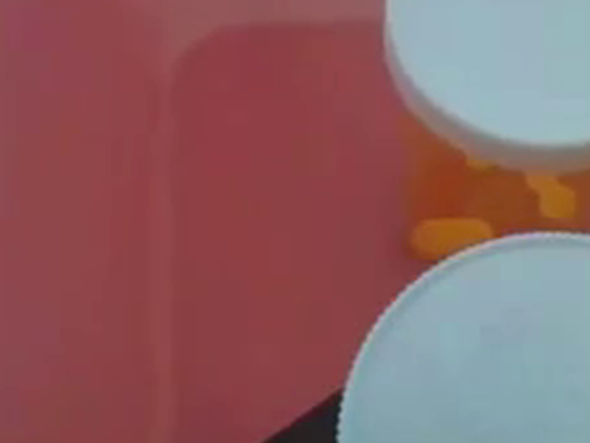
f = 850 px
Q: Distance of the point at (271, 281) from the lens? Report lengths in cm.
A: The depth is 17.6cm.
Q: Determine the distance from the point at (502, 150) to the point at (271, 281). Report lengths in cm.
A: Estimated: 7.1cm.
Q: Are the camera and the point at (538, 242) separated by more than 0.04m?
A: yes
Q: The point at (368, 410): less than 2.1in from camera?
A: no
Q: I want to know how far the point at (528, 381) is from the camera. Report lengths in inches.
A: Maybe 3.2in.
